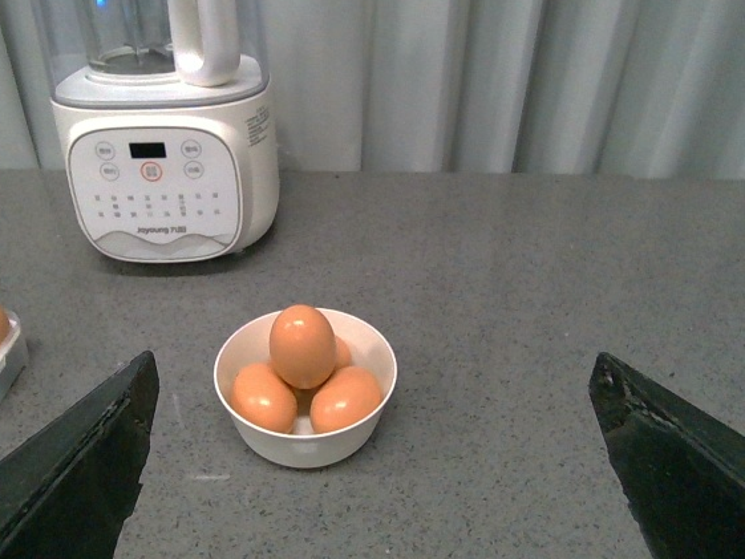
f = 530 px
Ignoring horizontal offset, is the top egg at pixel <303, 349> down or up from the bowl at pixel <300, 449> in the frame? Up.
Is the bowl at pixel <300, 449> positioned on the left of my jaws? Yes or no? Yes.
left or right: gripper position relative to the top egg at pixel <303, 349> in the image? Right.
